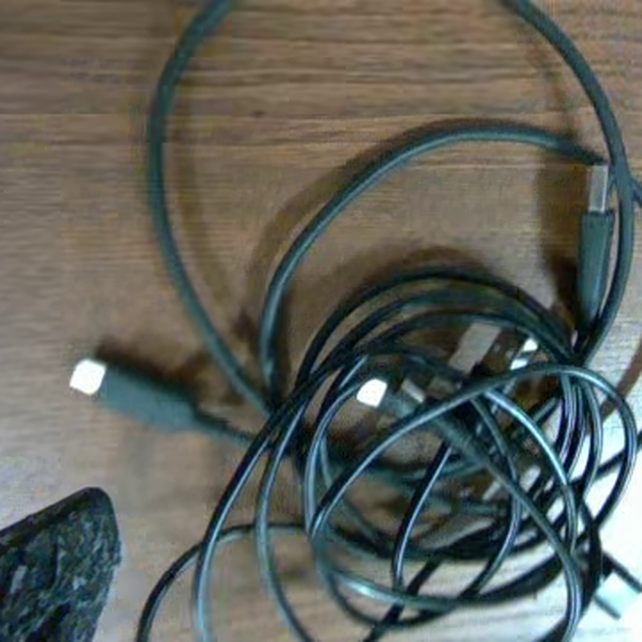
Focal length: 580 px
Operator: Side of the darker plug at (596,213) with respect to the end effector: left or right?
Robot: Right.
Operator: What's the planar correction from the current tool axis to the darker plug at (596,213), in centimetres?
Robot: Right: 5.5 cm and up: 2.8 cm.
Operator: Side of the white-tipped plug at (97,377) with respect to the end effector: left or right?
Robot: Left.
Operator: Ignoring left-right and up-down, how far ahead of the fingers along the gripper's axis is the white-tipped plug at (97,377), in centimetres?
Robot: 5.7 cm.
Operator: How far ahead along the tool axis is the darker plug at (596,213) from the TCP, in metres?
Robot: 0.091 m.
